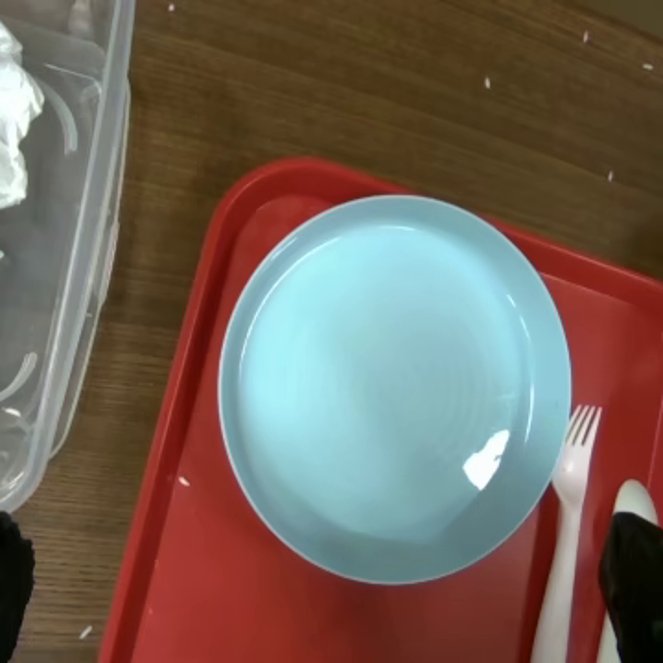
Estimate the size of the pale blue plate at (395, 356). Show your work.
Physical size ≈ 18.6 cm
Opposite edges: (395, 196), (395, 582)
Size in pixels = 582 − 196 = 386 px
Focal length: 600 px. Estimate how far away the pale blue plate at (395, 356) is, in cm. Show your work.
Depth = focal length × physical size / size in pixels = 600 × 18.6 / 386 = 28.9 cm
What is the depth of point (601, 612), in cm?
33.5
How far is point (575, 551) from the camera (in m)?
0.324
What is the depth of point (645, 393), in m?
0.353
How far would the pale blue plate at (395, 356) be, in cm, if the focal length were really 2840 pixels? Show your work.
Depth = focal length × physical size / size in pixels = 2840 × 18.6 / 386 = 136.8 cm
